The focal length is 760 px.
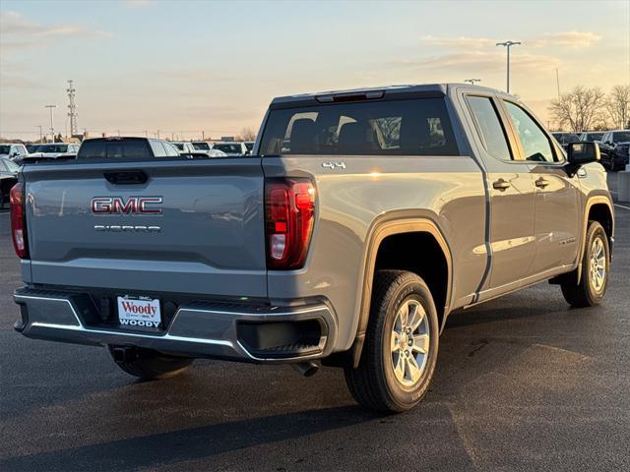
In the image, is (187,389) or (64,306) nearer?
(64,306)

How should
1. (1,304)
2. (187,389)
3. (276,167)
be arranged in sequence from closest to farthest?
(276,167), (187,389), (1,304)

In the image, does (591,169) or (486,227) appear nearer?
(486,227)

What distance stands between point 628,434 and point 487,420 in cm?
77

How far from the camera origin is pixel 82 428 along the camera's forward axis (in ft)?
14.7

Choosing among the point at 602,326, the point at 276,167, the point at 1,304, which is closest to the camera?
the point at 276,167

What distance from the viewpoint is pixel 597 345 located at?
6.08 metres

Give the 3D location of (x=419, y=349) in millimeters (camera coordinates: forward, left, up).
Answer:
(4781, -660, -716)

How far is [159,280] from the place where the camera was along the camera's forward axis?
4027mm

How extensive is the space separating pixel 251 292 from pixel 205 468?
0.94 m

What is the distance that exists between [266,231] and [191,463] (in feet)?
4.22

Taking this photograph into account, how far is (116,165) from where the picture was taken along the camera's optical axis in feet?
13.4

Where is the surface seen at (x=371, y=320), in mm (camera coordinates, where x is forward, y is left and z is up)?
(4332, -323, -480)

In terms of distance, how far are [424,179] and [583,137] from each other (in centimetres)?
4187

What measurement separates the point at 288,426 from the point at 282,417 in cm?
16

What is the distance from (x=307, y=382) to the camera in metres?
5.31

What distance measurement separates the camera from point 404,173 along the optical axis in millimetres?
4477

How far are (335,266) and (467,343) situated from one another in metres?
2.71

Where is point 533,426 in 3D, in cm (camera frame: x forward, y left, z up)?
(435, -125, -109)

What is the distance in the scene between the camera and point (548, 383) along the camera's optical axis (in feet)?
16.9

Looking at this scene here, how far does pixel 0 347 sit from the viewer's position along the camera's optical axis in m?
6.41

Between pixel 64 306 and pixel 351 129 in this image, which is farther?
pixel 351 129

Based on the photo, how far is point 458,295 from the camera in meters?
5.14
